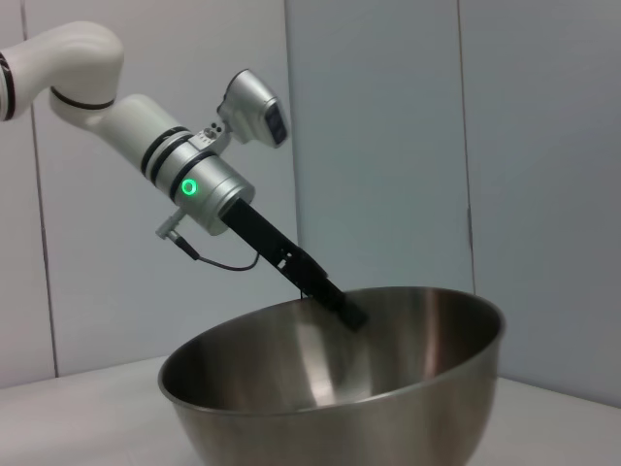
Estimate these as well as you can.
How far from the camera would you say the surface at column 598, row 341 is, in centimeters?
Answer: Roughly 60.0 centimeters from the viewpoint.
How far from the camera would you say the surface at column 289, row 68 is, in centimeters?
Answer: Roughly 102.6 centimeters from the viewpoint.
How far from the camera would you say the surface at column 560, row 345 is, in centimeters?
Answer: Roughly 63.7 centimeters from the viewpoint.
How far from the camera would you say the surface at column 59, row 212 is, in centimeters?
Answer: Roughly 84.1 centimeters from the viewpoint.
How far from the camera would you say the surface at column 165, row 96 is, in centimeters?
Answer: Roughly 91.6 centimeters from the viewpoint.
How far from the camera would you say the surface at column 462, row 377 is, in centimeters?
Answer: Roughly 31.4 centimeters from the viewpoint.
